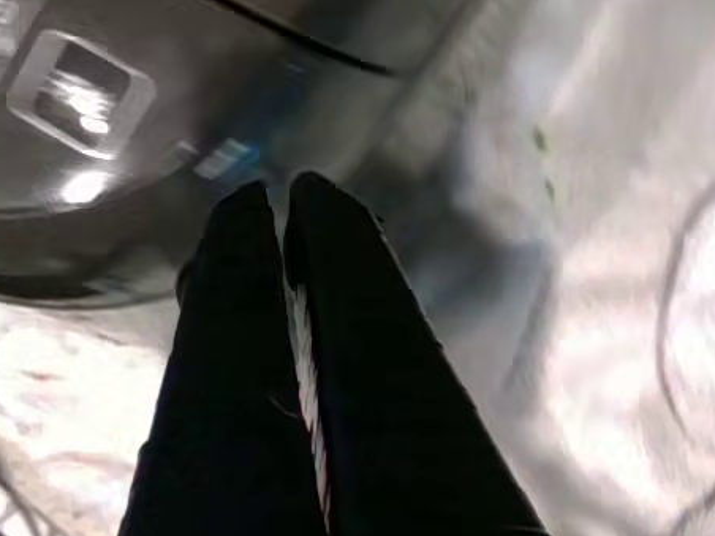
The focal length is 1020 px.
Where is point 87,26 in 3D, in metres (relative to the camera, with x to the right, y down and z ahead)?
(-0.052, -0.047, 0.191)

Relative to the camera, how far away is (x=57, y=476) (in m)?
0.36

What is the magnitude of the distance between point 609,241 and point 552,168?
0.102 feet

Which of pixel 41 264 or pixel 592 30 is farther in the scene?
pixel 592 30

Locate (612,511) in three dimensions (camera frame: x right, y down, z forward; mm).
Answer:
(81, 79, 350)

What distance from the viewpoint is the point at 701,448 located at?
34.9 centimetres

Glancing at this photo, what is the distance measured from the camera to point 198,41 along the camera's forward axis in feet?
0.61

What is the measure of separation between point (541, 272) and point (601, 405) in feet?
0.16

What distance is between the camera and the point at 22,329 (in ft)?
1.18

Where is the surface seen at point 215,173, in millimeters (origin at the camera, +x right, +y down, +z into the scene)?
(-27, -18, 191)

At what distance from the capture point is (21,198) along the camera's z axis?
0.637 ft

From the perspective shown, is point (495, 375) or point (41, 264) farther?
point (495, 375)

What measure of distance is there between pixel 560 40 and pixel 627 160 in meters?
0.05

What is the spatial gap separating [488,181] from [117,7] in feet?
0.65

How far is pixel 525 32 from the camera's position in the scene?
368mm

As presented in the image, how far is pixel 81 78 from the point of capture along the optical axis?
0.19m

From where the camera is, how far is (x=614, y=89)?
0.37 metres

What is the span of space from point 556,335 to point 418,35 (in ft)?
0.56

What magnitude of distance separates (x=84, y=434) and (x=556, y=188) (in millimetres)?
186

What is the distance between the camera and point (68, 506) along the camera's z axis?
14.34 inches
